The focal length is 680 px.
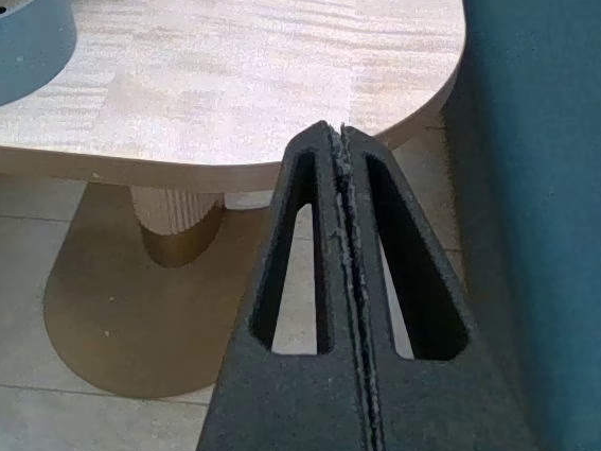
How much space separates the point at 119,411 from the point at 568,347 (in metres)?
0.638

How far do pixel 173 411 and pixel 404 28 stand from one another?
0.733 m

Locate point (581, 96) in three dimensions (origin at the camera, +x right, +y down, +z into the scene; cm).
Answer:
(35.1, -16.3, 85.7)

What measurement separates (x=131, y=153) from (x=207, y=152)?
3.8 centimetres

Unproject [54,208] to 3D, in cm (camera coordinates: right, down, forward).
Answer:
(-45.2, -3.2, 123.3)

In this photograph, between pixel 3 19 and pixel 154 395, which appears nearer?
pixel 3 19

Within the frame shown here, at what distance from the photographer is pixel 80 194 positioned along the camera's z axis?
1.259 meters

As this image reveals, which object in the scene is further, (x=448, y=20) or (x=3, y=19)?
(x=448, y=20)

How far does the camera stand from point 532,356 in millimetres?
663

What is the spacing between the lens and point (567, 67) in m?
0.896

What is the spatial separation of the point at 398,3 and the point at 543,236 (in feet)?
1.228

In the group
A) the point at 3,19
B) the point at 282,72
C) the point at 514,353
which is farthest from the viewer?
the point at 514,353

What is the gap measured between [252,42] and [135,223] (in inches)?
33.81

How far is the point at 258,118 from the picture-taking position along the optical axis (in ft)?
1.187

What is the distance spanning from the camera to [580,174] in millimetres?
770

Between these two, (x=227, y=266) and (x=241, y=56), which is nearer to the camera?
(x=241, y=56)

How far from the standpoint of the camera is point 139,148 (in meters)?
0.344

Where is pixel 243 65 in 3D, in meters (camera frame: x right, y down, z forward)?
(-0.034, -0.094, 0.392)

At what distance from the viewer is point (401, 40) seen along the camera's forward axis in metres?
0.410

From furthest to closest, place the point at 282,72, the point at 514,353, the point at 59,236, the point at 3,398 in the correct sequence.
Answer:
1. the point at 59,236
2. the point at 3,398
3. the point at 514,353
4. the point at 282,72

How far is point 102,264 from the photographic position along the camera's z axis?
45.43 inches

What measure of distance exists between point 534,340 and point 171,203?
0.596 m

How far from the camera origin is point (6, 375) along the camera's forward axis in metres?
1.028
